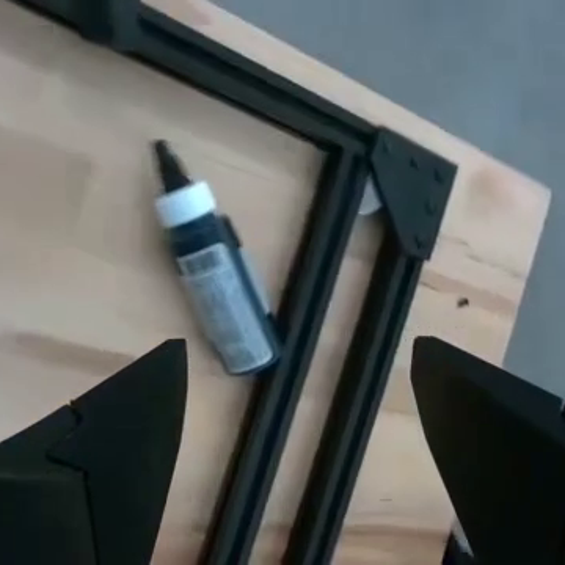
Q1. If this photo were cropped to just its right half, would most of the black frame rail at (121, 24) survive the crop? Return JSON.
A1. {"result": "no"}

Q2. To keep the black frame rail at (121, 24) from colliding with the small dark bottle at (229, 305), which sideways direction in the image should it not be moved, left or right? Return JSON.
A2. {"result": "right"}

